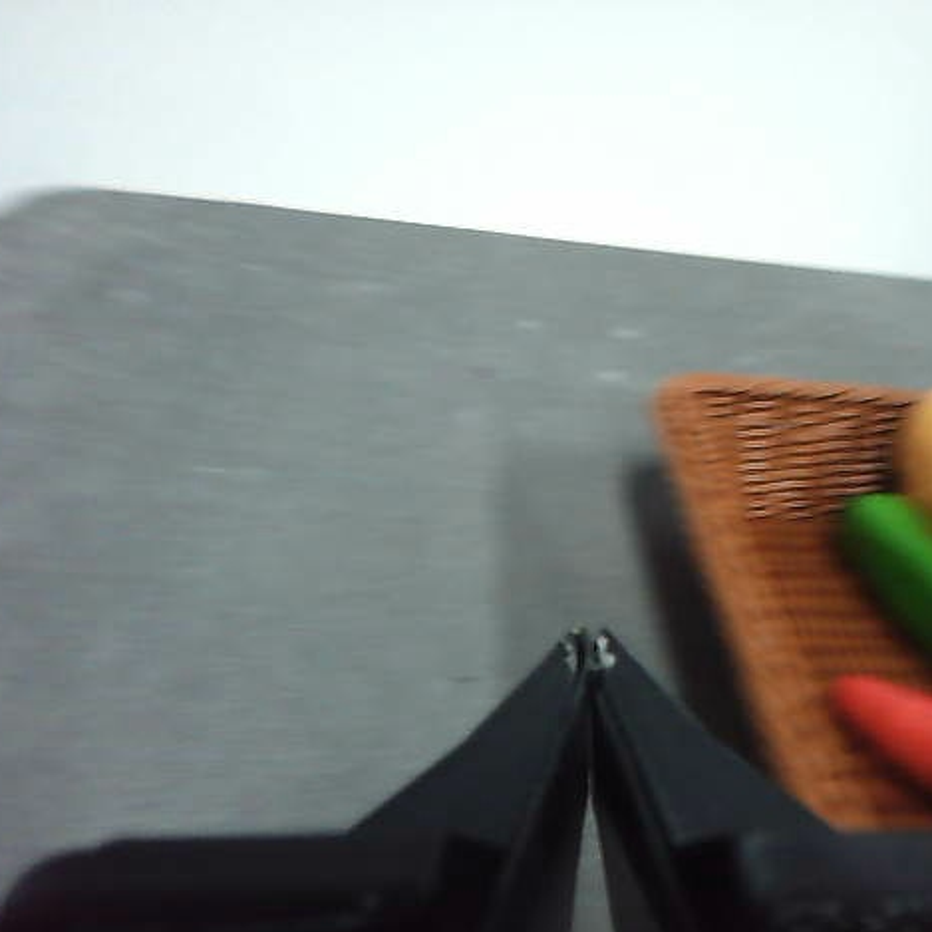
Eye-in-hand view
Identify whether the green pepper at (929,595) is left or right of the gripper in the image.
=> right
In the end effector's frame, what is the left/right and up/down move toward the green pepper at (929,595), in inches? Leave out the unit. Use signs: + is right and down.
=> (+4.8, +3.3)
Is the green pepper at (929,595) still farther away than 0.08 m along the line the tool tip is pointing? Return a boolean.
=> true
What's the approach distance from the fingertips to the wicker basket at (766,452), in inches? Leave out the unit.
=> 10.8
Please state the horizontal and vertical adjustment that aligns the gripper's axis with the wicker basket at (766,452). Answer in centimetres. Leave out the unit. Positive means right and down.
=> (+7.8, +5.9)
